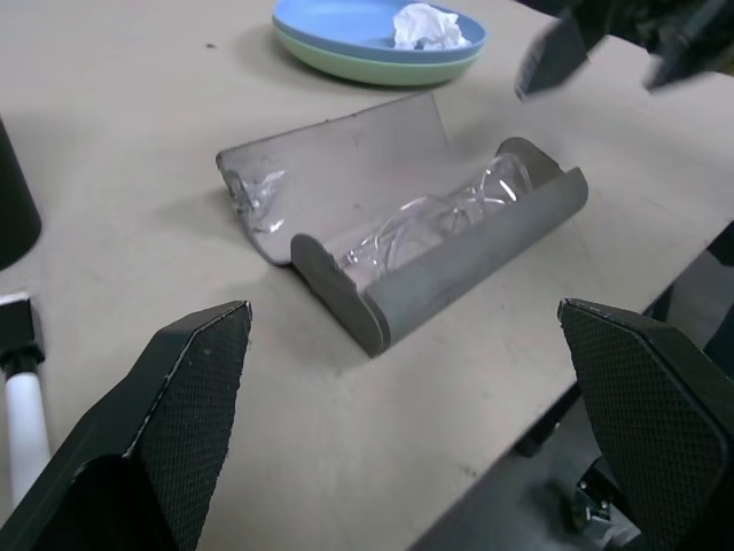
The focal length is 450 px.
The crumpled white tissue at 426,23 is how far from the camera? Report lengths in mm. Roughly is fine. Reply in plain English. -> In camera coordinates, the crumpled white tissue at 426,23 has a depth of 381 mm.
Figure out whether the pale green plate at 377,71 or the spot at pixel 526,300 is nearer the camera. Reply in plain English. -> Of the pale green plate at 377,71 and the spot at pixel 526,300, the one nearer the lens is the spot at pixel 526,300.
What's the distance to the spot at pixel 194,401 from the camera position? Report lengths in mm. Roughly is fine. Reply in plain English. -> The camera depth at the spot at pixel 194,401 is 72 mm.
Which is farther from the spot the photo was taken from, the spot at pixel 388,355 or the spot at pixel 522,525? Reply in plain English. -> Looking at the spot at pixel 388,355 and the spot at pixel 522,525, the one further back is the spot at pixel 522,525.
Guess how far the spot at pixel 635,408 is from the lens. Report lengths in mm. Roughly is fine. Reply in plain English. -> The range from the camera to the spot at pixel 635,408 is 74 mm.
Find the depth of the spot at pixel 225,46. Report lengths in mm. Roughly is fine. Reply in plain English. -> Seen from the camera, the spot at pixel 225,46 lies at a depth of 386 mm.
